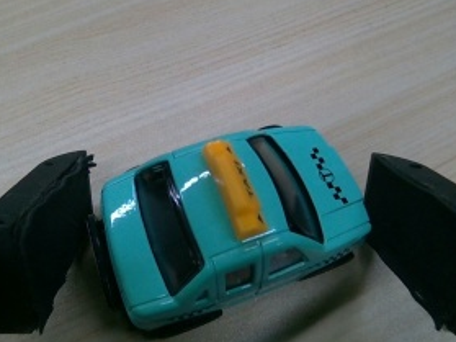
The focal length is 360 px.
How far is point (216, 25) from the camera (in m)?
0.143
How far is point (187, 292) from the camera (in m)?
0.068
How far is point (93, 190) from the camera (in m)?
0.104
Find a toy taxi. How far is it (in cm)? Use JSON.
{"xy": [231, 221], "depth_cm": 7.0}
